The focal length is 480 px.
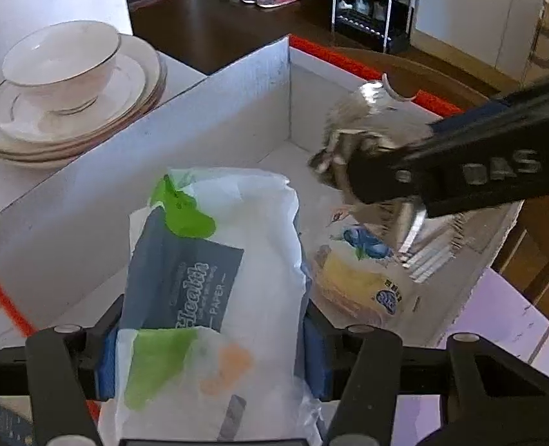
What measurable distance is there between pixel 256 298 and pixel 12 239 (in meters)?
0.183

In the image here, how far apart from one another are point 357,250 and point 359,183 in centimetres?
11.2

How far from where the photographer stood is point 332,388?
10.2 centimetres

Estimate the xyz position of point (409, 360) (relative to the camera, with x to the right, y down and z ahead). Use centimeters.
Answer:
(3.0, 3.0, 9.9)

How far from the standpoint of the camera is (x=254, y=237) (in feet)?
0.485

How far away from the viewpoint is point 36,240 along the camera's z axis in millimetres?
263

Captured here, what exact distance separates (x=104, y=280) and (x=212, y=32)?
2.027m

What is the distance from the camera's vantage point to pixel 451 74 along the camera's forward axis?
5.939ft

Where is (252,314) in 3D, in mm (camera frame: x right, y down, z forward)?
(-6, 25, 132)

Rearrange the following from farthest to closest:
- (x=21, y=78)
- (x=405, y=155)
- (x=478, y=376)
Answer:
1. (x=21, y=78)
2. (x=405, y=155)
3. (x=478, y=376)

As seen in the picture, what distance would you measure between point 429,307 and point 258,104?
0.643ft

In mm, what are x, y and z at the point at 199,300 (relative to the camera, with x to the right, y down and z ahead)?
(-21, 22, 136)

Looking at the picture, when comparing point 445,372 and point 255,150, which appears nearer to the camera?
point 445,372

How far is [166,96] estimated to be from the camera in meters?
0.486

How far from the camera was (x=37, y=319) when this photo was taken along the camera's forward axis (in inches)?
11.61

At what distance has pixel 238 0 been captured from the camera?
2343 millimetres

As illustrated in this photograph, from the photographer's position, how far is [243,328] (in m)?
0.129

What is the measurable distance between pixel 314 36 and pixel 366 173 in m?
2.074

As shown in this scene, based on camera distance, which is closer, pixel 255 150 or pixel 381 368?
pixel 381 368

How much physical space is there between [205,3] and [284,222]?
2491 millimetres

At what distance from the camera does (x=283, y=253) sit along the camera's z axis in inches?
5.69

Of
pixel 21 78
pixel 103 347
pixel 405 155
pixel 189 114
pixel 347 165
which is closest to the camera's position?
pixel 103 347

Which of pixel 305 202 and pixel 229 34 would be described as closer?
pixel 305 202
